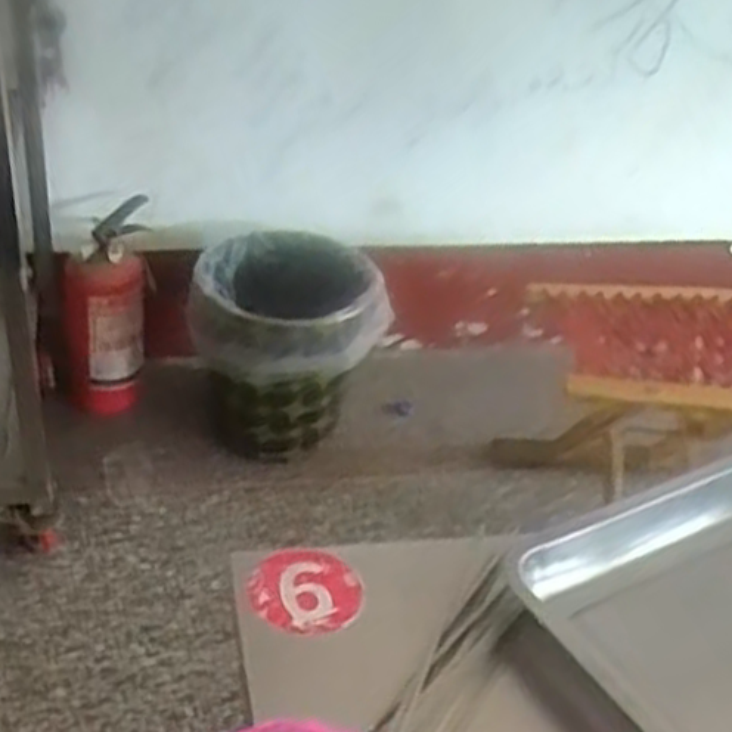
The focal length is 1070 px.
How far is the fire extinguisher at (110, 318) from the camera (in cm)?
154.1
